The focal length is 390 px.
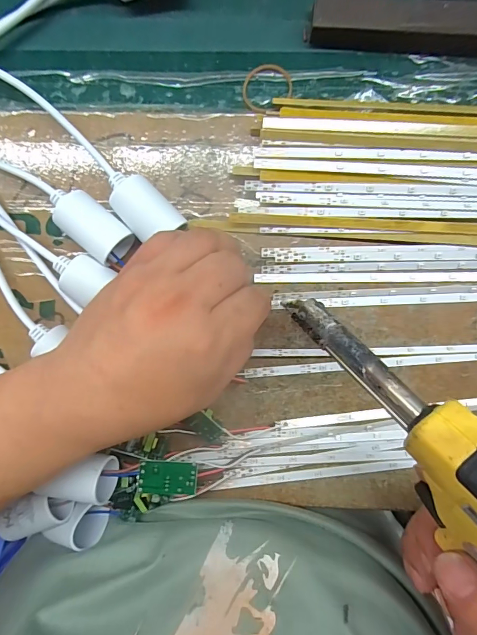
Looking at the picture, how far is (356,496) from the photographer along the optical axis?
26.6cm

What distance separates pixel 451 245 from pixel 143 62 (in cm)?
23.2

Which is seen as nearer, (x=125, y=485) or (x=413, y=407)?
(x=413, y=407)

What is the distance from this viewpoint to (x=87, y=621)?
0.197m

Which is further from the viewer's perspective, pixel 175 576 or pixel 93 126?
pixel 93 126

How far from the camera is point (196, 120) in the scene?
25.2 centimetres

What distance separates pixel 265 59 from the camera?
0.824 feet

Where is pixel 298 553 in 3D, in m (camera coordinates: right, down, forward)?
(0.036, 0.140, 0.231)

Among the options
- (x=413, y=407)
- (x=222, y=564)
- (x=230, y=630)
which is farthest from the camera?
(x=222, y=564)

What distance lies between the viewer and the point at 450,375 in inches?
10.14

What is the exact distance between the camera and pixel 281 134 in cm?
23.7

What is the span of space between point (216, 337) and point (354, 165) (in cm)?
14.1

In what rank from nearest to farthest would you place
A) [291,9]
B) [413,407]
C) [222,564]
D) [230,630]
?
[413,407] < [230,630] < [222,564] < [291,9]

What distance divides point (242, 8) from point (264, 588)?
35.4cm

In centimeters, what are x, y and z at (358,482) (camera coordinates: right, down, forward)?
(8.2, 11.3, 26.6)

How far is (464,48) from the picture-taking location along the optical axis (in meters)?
0.244

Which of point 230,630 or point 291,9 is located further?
point 291,9

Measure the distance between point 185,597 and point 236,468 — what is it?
0.075 metres

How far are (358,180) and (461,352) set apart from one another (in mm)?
131

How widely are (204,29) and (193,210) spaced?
117 millimetres

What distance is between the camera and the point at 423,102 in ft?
0.822

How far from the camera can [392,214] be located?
244 mm

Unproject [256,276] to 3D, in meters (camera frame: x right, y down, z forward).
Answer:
(0.012, -0.027, 0.256)
